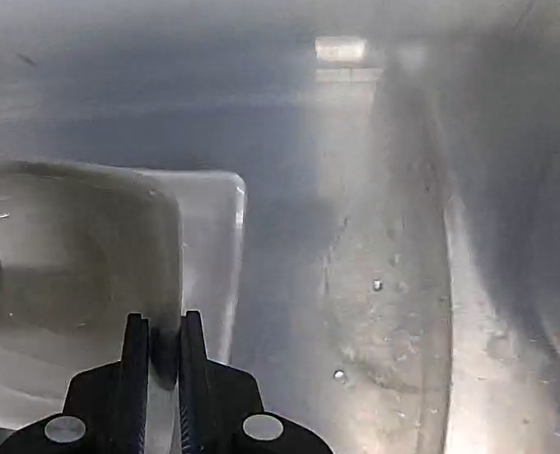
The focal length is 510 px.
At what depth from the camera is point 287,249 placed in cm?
25.4

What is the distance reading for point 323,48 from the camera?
0.888 feet

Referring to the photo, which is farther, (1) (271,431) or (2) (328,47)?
(2) (328,47)

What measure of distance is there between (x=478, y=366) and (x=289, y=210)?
131 millimetres

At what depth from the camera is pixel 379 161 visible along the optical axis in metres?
0.260

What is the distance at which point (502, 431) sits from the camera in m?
0.243

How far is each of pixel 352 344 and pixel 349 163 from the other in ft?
0.297

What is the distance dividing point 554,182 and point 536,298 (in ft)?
0.212

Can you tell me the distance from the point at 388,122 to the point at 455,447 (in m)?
0.175

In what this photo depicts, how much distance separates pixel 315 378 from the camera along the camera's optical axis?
9.58 inches

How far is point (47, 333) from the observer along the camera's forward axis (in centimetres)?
14.1

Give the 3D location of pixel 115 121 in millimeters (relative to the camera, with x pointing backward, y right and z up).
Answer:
(-267, -90, 59)

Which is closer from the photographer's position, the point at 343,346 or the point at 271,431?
the point at 271,431

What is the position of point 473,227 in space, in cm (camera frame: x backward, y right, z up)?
(-25.7, 10.4, -0.2)

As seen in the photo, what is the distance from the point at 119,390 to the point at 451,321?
0.655ft

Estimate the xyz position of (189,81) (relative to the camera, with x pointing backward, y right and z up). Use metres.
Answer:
(-0.270, -0.048, 0.081)

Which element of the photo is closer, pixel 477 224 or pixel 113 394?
pixel 113 394

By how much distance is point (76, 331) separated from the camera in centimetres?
14.1

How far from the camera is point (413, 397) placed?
245 millimetres

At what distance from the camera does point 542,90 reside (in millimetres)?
268

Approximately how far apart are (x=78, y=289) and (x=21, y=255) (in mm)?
20
